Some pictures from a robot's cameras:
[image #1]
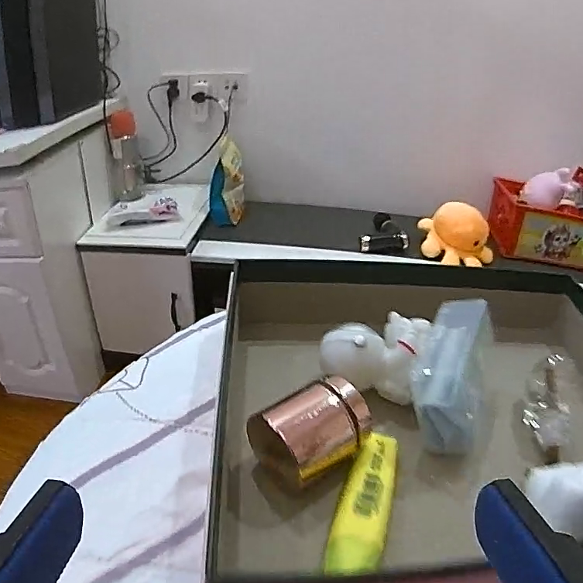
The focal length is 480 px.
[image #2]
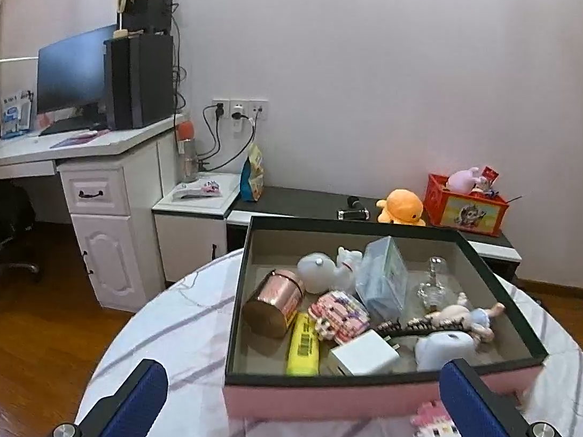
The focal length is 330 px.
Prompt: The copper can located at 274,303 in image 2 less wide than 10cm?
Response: Yep.

